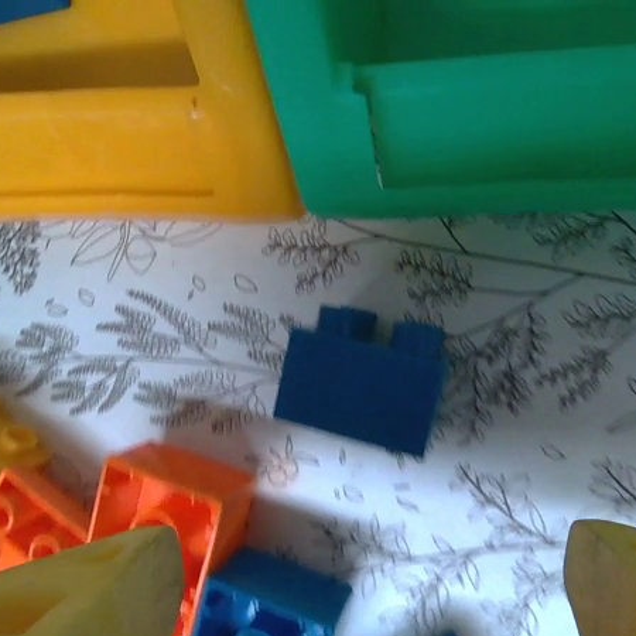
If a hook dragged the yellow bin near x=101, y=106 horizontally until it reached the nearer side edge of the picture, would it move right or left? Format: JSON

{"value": "left"}

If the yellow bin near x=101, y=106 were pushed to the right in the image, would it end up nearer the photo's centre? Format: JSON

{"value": "yes"}

